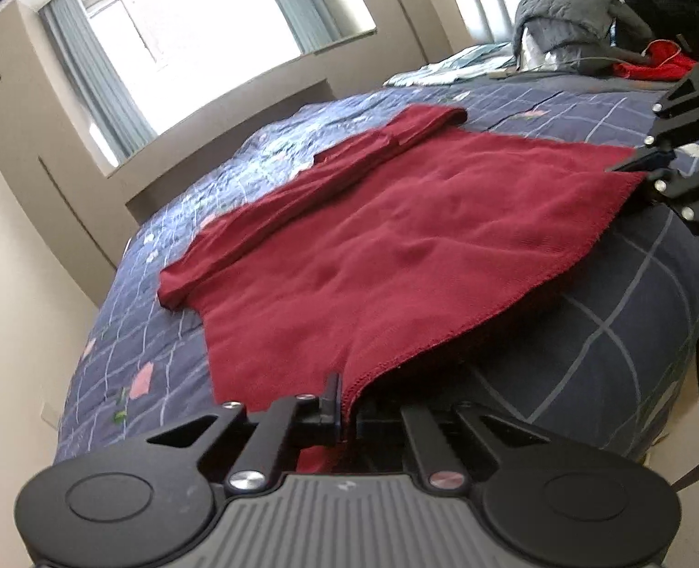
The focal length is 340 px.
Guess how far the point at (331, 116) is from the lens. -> roughly 96.3 cm
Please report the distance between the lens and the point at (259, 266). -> roughly 35.5 cm
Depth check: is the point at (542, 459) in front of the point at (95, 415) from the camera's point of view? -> yes
